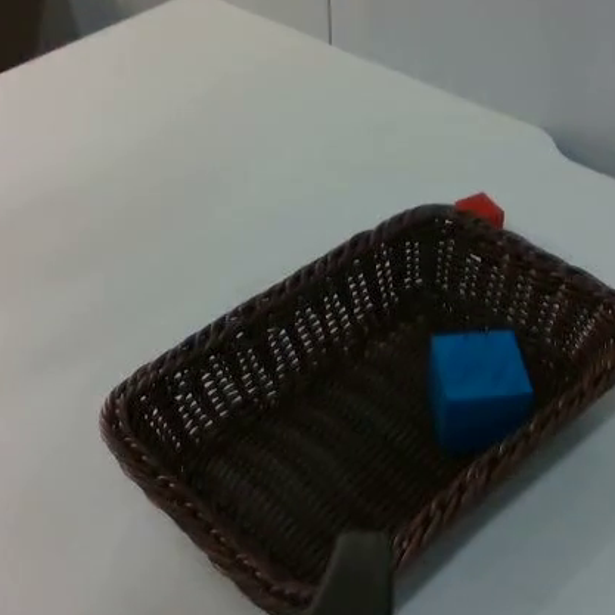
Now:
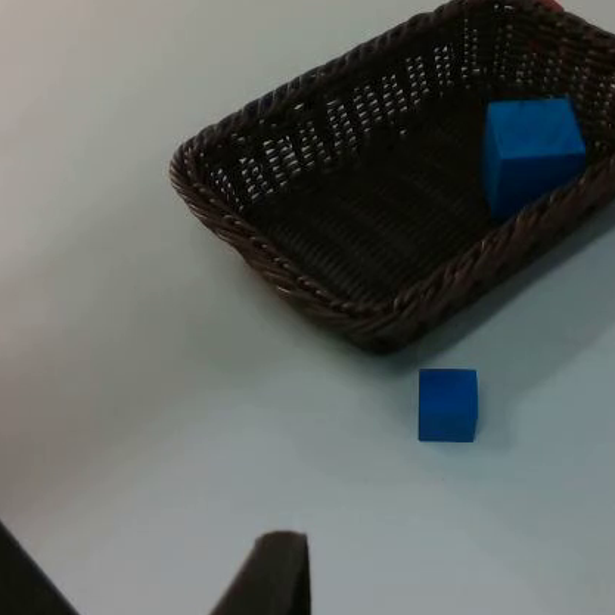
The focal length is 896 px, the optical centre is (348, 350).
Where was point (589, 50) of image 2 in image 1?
[530, 270]
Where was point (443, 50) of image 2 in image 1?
[385, 265]
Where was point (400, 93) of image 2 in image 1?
[343, 311]
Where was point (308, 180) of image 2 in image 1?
[250, 407]
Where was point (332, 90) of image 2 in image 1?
[273, 317]
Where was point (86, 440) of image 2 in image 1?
out of view
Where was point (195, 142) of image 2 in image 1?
[128, 386]
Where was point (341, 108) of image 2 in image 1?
[282, 332]
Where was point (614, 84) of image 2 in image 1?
[557, 305]
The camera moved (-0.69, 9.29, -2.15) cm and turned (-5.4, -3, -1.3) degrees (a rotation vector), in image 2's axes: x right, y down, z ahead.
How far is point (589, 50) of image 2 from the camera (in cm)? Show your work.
Match in image 1: (530, 270)
Lens distortion: small
Corrected for the turn = (530, 270) rotated by (5.4, 3, 1.3) degrees = (585, 187)
Parallax in y = 187 − 50 = 137 px
Pixels from centre = 187 − 350 = -163 px
Depth = (focal length × move down − pixels from centre × move ahead) ÷ parallax = (896 × 9.29 − (-163) × (-2.15)) ÷ 137 = (8323.84 − 350.45) ÷ 137 = 7973.39 ÷ 137 = 58.2 cm
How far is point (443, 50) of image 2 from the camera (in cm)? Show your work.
Match in image 1: (385, 265)
Lens distortion: small
Corrected for the turn = (385, 265) rotated by (5.4, 3, 1.3) degrees = (436, 180)
Parallax in y = 180 − 50 = 130 px
Pixels from centre = 180 − 350 = -170 px
Depth = (focal length × move down − pixels from centre × move ahead) ÷ parallax = (896 × 9.29 − (-170) × (-2.15)) ÷ 130 = (8323.84 − 365.5) ÷ 130 = 7958.34 ÷ 130 = 61.2 cm
